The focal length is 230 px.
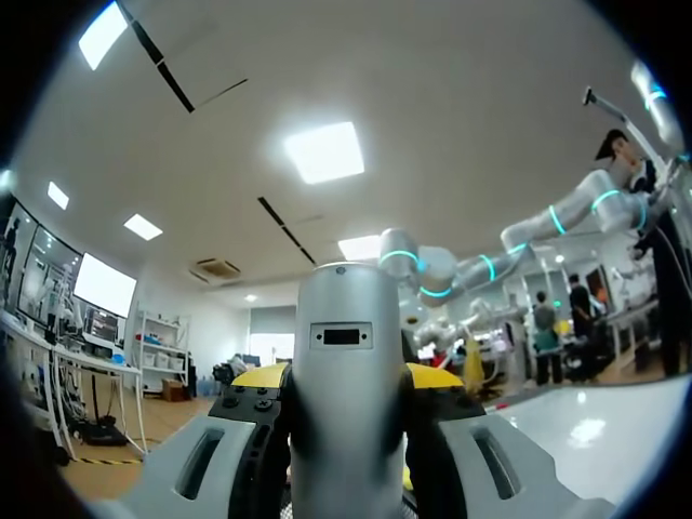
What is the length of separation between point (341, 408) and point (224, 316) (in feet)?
19.28

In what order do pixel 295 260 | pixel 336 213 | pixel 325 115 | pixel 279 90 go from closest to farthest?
1. pixel 279 90
2. pixel 325 115
3. pixel 336 213
4. pixel 295 260

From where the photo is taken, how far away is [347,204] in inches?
102.78

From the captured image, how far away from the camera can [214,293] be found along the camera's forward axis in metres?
4.63

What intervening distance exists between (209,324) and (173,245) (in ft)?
7.38

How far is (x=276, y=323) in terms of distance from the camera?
5359 millimetres

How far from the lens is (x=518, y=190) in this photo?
2275 mm

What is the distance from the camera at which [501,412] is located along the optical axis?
38.9 centimetres

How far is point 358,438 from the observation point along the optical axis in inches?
2.59

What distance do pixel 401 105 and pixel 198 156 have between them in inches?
74.83

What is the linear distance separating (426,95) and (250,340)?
601.2cm

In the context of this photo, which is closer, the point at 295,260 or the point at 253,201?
the point at 253,201

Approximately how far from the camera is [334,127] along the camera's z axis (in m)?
1.57

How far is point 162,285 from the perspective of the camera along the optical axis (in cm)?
340.0

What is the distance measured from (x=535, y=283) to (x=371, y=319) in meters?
5.39

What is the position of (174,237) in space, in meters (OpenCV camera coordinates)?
(-2.711, -0.467, 2.723)

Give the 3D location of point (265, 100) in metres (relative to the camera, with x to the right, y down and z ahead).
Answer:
(-0.665, -1.295, 1.325)

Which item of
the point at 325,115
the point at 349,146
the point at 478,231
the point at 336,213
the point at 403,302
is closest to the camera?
the point at 403,302

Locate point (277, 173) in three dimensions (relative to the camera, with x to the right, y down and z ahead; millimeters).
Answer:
(-744, -944, 2075)

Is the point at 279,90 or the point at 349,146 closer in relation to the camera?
the point at 279,90

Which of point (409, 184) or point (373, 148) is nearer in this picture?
point (373, 148)

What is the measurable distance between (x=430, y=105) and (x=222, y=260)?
12.327 ft

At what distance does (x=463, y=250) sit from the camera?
3675mm
